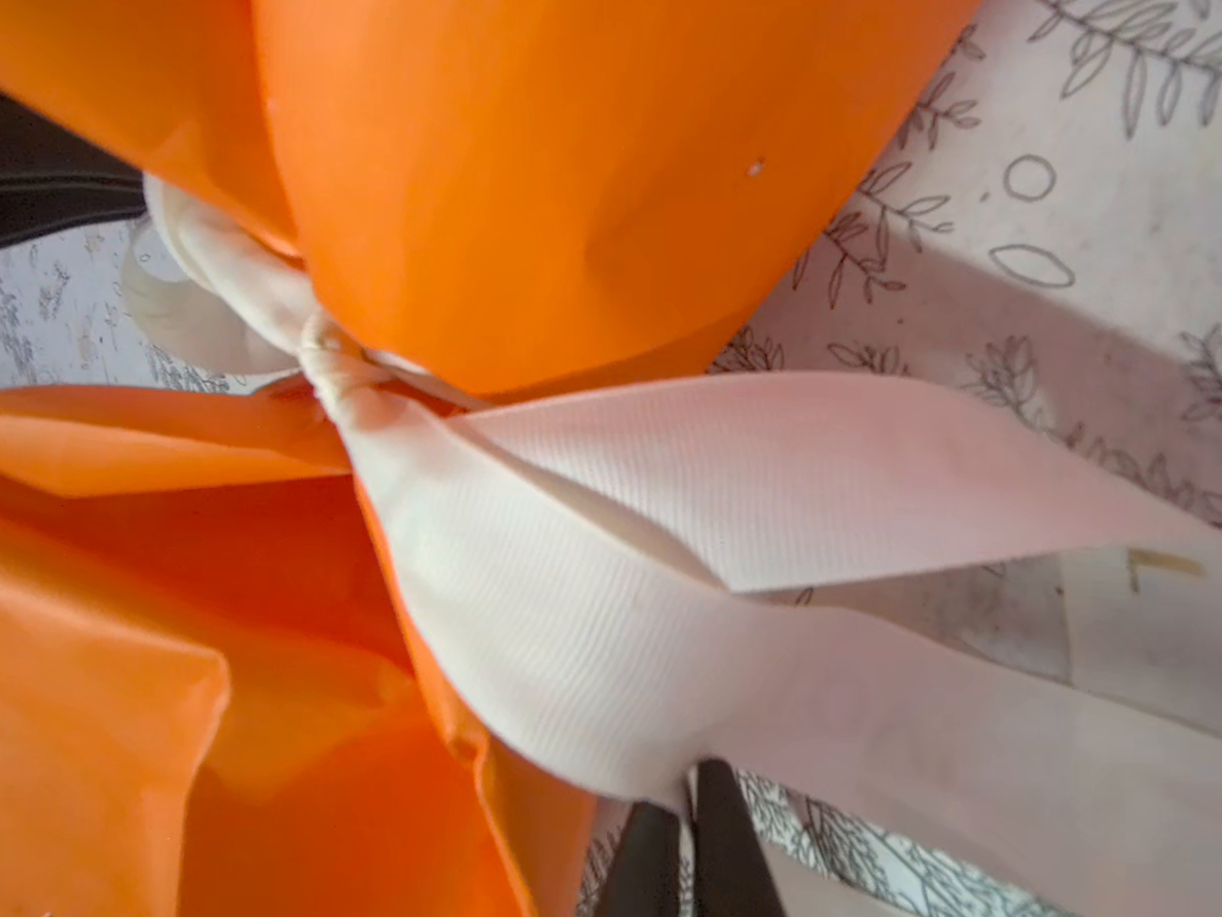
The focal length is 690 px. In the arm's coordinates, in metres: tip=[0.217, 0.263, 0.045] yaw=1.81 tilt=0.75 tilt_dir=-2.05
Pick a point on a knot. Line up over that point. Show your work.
Knot: pixel (335, 365)
Going straight down, the gripper lands at: (789, 715)
Error right in the image ≈ -0.033 m
Error up in the image ≈ 0.055 m
Image right, in the arm's axes = (cos(yaw), sin(yaw)) = (cos(1.81), sin(1.81)) = (-0.237, 0.972)
Image up, in the arm's axes = (-sin(yaw), cos(yaw)) = (-0.972, -0.237)
Move = error right × image right + error up × image up = -0.033 × (-0.237, 0.972) + 0.055 × (-0.972, -0.237) = (-0.046, -0.045) m
New position = tip + move = (0.217, 0.263) + (-0.046, -0.045) = (0.171, 0.218) m
Length of the move = √((-0.046)² + (-0.045)²) = 0.064 m
Lined up to begin with (within 0.02 m)? 0.064 ≥ 0.02, so no
